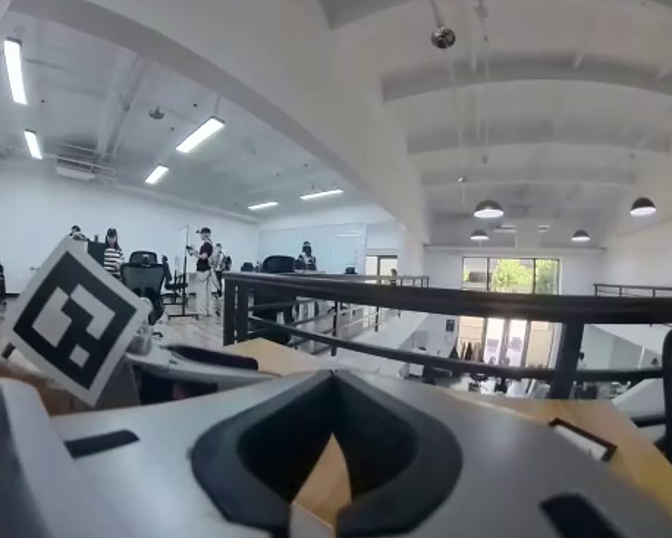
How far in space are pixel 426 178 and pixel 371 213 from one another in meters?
1.54

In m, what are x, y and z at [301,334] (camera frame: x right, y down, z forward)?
(-0.149, 0.287, 0.934)

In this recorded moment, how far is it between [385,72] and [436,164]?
8.021 ft

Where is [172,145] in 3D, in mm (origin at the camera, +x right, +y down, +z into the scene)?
(-3538, -2654, 3737)

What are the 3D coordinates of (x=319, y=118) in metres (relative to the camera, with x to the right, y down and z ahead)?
(-0.146, -1.330, 1.712)

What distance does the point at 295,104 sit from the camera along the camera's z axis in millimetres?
1463

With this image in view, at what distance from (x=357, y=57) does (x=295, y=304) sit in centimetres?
301.7

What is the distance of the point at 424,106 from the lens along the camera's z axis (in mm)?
2875

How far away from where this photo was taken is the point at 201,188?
5.12m

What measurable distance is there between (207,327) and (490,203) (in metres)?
5.09

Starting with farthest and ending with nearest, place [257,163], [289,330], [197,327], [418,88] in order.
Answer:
[257,163]
[197,327]
[418,88]
[289,330]

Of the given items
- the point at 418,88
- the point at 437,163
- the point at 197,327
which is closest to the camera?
the point at 418,88

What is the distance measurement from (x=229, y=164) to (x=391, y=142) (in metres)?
3.88

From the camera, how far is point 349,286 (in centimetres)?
81.4

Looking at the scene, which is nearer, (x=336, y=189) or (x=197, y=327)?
(x=197, y=327)

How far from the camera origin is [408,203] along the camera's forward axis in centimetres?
411.0

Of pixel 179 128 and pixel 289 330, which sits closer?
pixel 289 330

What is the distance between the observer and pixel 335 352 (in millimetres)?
2310

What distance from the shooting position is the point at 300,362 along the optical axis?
681 mm

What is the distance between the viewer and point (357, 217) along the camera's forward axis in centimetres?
521.6

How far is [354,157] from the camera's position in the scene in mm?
2281

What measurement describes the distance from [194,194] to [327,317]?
16.916ft

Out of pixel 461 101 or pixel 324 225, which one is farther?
pixel 324 225
